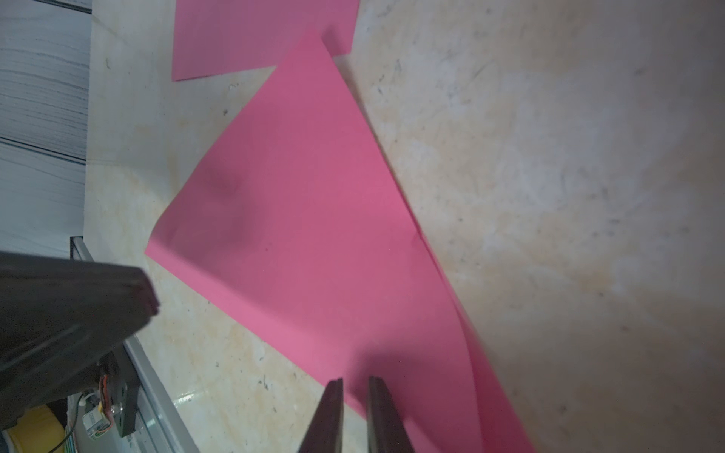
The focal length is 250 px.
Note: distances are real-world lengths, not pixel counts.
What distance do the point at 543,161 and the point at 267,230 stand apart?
0.108 meters

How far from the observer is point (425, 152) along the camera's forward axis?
3.29 inches

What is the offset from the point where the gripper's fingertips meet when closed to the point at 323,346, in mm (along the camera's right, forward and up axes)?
(-15, 9, 10)

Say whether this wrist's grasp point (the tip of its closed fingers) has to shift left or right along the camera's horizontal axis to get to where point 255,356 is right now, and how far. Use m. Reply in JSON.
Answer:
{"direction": "left", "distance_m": 0.058}

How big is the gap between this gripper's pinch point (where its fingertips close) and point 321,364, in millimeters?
19

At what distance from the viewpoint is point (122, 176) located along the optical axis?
0.280m

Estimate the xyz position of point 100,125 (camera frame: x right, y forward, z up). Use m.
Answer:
(-0.335, 0.330, 0.140)

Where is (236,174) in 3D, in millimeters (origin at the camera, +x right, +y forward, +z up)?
(-66, 138, 33)

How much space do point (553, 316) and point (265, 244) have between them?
0.112 metres

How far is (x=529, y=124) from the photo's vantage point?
6.7 centimetres

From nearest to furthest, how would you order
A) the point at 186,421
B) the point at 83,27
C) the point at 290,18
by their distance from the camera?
the point at 290,18 < the point at 186,421 < the point at 83,27

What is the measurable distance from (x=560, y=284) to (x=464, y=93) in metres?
0.056

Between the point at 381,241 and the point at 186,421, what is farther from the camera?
the point at 186,421

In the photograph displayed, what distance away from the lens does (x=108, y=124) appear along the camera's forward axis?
1.004 ft

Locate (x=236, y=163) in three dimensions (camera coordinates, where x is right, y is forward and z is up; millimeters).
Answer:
(-65, 137, 38)

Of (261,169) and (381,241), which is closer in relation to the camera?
(381,241)

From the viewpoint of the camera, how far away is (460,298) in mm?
78

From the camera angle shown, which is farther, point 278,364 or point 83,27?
point 83,27

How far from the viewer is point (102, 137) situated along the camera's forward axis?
0.325 m

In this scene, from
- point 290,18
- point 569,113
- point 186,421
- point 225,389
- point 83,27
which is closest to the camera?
point 569,113

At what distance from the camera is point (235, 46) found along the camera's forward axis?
0.146m

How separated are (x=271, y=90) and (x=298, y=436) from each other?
6.15 inches

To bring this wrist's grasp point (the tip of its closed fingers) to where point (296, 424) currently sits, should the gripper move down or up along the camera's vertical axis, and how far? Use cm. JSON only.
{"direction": "down", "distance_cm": 3.2}

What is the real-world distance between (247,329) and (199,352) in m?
0.066

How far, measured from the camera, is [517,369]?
7.0 cm

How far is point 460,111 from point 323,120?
0.054 meters

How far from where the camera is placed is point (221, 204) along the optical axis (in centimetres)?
14.8
